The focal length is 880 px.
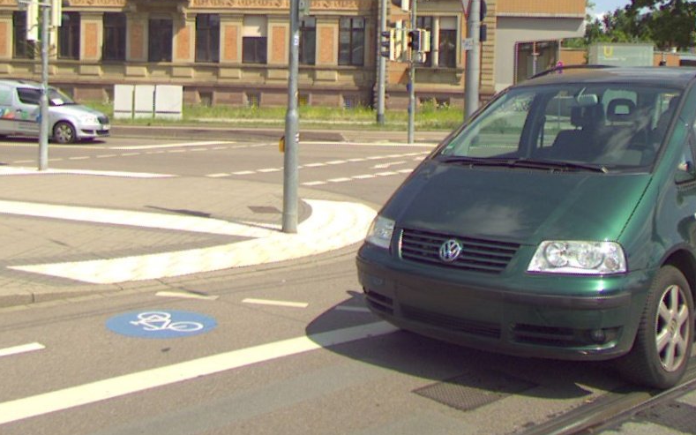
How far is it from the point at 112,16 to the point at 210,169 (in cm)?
3249

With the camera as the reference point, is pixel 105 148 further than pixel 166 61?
No

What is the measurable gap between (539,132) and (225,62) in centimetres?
4053

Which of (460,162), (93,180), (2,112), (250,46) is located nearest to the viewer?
(460,162)

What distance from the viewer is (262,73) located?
4635 centimetres

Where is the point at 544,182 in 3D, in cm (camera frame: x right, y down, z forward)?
(108, -20, 506)

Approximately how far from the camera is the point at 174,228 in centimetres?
931

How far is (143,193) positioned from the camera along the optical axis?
12185 millimetres

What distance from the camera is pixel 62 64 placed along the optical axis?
4620 centimetres

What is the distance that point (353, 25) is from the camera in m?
46.3

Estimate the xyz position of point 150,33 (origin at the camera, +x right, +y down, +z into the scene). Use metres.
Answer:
(-10.82, -9.62, 46.40)

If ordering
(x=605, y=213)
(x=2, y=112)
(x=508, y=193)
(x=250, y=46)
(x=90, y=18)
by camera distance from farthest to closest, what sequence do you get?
1. (x=250, y=46)
2. (x=90, y=18)
3. (x=2, y=112)
4. (x=508, y=193)
5. (x=605, y=213)

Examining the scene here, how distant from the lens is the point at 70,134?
21697mm

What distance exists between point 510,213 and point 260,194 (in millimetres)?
8310

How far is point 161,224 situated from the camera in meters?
9.55

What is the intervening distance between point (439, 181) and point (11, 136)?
2070 centimetres

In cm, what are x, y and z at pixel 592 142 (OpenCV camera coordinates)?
(178, -55, 673)

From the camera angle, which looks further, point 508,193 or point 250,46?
point 250,46

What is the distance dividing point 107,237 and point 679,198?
547cm

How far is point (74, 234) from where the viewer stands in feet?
28.2

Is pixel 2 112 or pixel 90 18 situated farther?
pixel 90 18

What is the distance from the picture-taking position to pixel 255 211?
36.1 feet

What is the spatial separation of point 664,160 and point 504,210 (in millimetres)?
988
